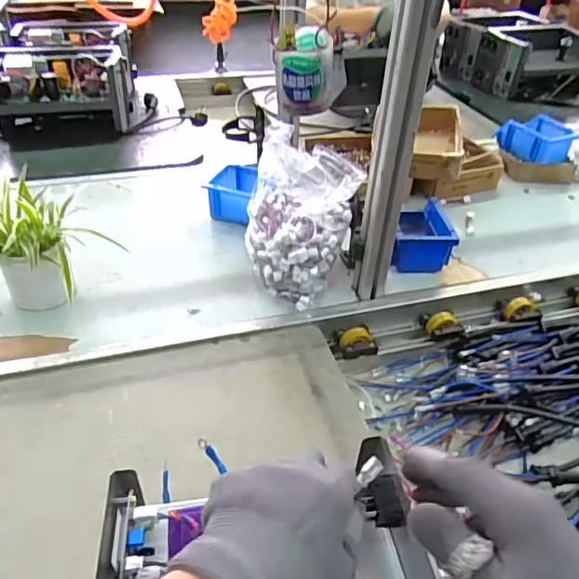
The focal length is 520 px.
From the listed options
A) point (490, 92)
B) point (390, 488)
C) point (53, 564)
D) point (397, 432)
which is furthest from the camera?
point (490, 92)

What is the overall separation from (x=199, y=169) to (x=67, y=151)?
311 millimetres

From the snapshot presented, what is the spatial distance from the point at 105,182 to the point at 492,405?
2.727 feet

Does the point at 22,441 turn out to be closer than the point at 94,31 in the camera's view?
Yes

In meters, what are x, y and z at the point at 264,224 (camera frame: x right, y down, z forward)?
(-0.037, -0.096, 0.781)

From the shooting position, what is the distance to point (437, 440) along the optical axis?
71.1 cm

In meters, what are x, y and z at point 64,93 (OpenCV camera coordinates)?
(-0.504, -0.439, 1.176)

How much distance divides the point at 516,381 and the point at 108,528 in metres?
0.582

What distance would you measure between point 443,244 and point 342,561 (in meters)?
0.631

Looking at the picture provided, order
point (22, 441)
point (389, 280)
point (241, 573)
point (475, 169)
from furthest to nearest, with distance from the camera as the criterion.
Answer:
point (475, 169), point (389, 280), point (22, 441), point (241, 573)

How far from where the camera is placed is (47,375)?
2.231 feet

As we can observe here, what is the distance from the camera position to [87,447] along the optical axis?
0.605 metres

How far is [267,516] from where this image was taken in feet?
0.914

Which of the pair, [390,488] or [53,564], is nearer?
[390,488]

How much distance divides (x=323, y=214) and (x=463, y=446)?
373mm

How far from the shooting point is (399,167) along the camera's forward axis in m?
0.679

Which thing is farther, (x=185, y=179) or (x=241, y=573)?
(x=185, y=179)

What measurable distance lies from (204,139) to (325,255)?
2.083 feet

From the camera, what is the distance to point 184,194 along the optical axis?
105.7cm

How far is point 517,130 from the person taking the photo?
1.171m

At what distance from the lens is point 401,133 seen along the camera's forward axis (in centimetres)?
64.9

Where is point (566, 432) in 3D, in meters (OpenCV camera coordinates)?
(0.376, 0.194, 0.712)

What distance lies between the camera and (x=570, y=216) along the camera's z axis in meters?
1.133
